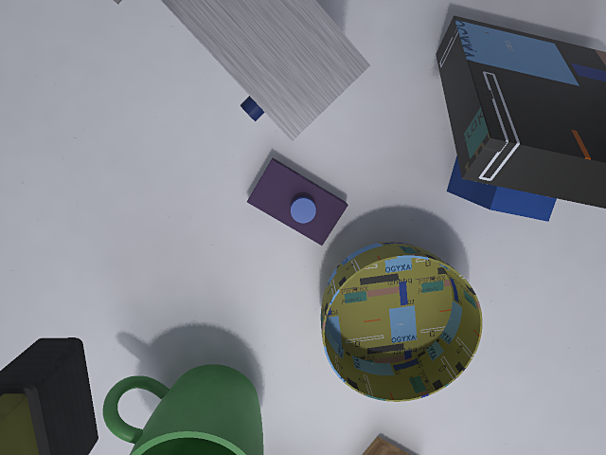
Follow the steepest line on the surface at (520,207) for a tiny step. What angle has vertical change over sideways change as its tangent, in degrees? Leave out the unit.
0
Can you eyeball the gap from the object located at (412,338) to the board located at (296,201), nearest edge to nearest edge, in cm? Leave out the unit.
2.2
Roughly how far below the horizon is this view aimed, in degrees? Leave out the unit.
76
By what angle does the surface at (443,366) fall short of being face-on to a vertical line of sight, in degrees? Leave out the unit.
88
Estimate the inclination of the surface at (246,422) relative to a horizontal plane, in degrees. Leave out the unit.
87
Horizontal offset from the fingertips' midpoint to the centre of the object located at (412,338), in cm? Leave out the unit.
12.3
